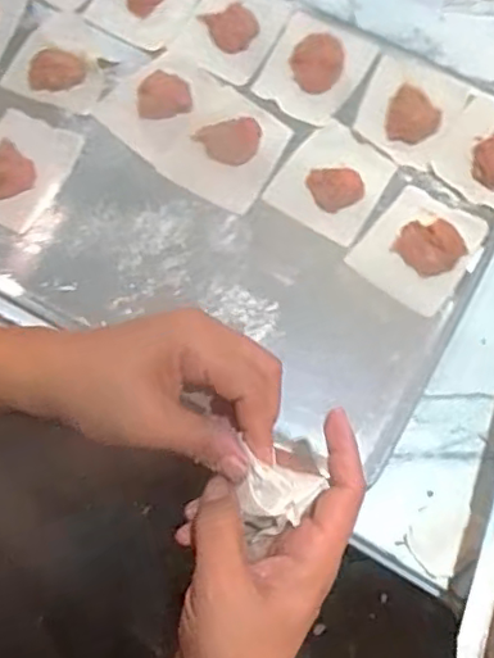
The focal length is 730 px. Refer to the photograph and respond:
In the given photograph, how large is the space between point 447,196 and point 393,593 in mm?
726

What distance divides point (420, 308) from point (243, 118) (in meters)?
0.19

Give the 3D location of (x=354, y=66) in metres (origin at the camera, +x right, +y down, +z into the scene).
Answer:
(0.085, -0.206, 0.572)

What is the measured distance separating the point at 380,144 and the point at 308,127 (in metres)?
0.06

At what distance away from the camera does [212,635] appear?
12.52 inches

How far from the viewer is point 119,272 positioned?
1.691ft

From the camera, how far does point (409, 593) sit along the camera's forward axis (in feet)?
3.52

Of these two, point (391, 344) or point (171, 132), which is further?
point (171, 132)

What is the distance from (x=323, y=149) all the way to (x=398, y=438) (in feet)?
0.73

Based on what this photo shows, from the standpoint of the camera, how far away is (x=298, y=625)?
12.64 inches

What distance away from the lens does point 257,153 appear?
21.42 inches

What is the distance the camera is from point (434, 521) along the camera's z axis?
1.491 ft

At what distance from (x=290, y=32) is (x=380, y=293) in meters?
0.23

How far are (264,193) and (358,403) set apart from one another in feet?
0.56

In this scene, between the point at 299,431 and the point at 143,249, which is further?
the point at 143,249

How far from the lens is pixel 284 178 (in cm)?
53.9

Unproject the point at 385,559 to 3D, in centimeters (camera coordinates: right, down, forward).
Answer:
(8.6, 14.4, 45.1)

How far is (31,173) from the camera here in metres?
0.53

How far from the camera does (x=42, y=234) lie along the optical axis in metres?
0.53

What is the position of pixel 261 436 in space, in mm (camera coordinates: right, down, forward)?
(7, 51, 345)
